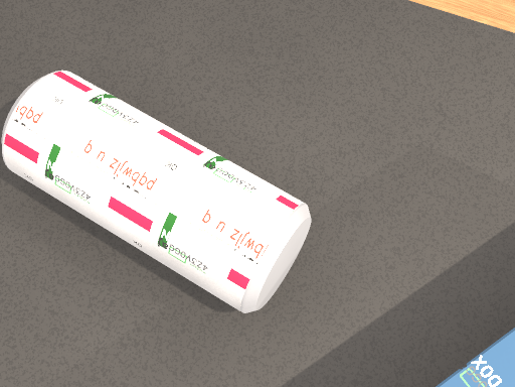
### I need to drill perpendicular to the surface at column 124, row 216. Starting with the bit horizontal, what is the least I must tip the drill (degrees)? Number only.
33

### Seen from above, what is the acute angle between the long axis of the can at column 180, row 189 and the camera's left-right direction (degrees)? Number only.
32

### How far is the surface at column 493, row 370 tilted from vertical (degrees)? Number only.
90

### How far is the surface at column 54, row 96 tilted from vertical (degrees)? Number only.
80

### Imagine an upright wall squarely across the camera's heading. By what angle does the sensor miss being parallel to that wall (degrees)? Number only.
65

